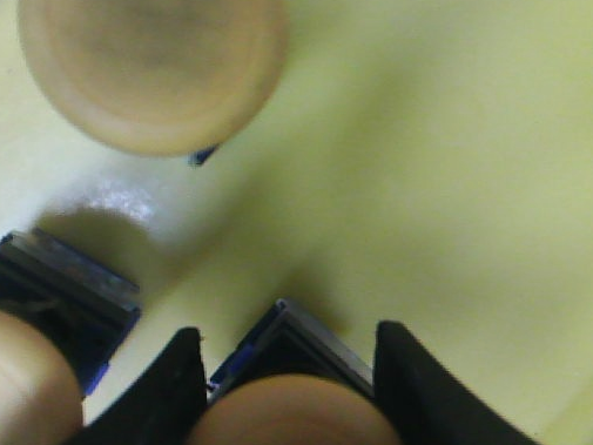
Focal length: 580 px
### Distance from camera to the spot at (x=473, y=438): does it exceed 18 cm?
no

